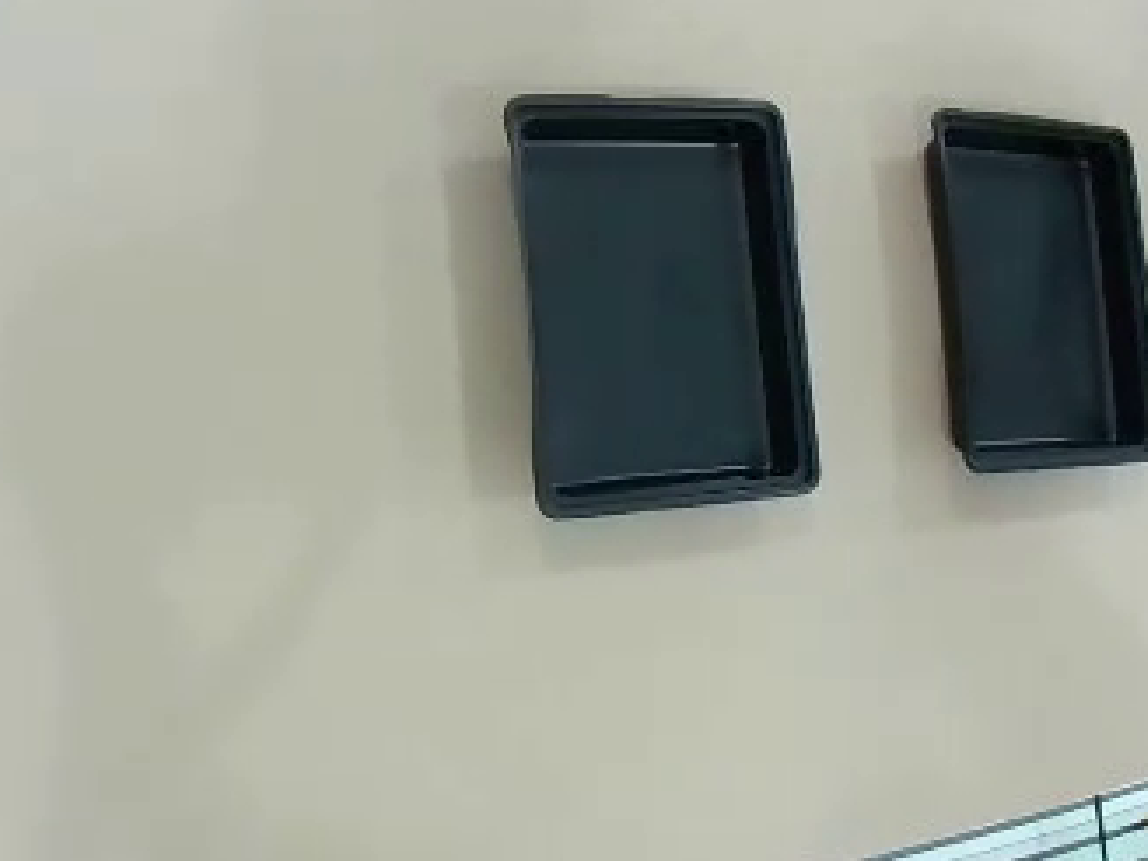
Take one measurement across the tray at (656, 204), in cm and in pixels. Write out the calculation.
Actual size ≈ 12.7 cm
Edge pixels: (531, 309), (796, 288)
Size in the image = √((796 - 531)² + (309 - 288)²) = 266 px
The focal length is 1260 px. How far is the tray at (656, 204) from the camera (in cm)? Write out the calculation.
Depth = focal length × actual size / size in the image = 1260 × 12.7 / 266 = 60.2 cm
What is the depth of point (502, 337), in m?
0.570
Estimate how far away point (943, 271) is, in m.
0.630
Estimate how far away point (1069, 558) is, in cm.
67.6
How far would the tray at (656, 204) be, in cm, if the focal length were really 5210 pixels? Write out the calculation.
Depth = focal length × actual size / size in the image = 5210 × 12.7 / 266 = 248.7 cm
